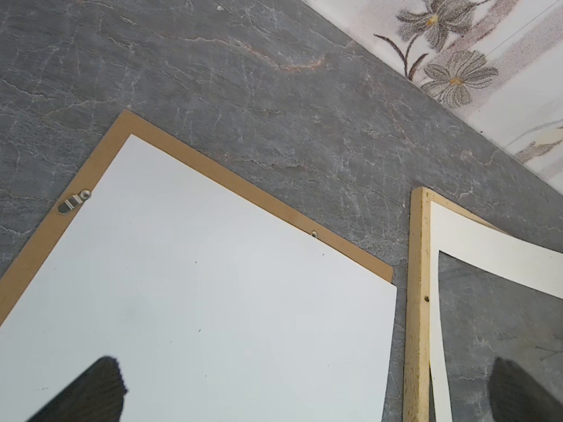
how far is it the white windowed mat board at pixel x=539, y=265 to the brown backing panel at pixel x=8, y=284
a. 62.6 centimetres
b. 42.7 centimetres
a

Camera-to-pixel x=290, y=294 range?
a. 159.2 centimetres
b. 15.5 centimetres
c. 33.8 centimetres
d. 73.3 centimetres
c

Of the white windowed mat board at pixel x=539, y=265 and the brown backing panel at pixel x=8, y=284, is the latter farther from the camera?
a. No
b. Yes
a

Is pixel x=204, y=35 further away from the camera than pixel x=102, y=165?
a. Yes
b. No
a

